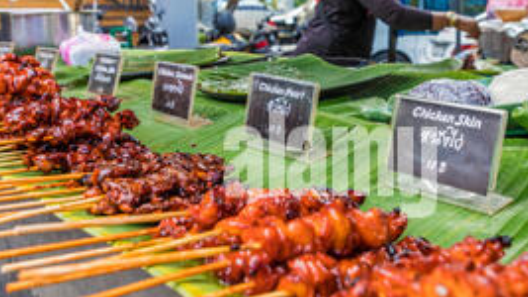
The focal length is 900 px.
Operator: Along whichever side is longest, how long is the stainless steel pot, in feet?
Robot: 1.3 feet
Operator: From the camera, how far is the stainless steel pot, in feet?
Robot: 12.7 feet
